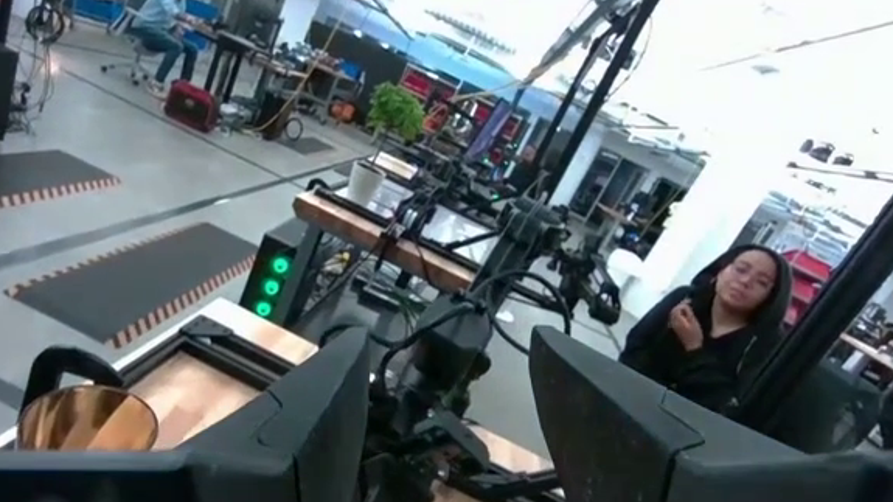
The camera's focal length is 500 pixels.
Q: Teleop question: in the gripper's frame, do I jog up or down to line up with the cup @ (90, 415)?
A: down
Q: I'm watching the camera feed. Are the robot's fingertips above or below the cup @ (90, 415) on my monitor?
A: above
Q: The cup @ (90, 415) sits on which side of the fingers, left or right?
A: left
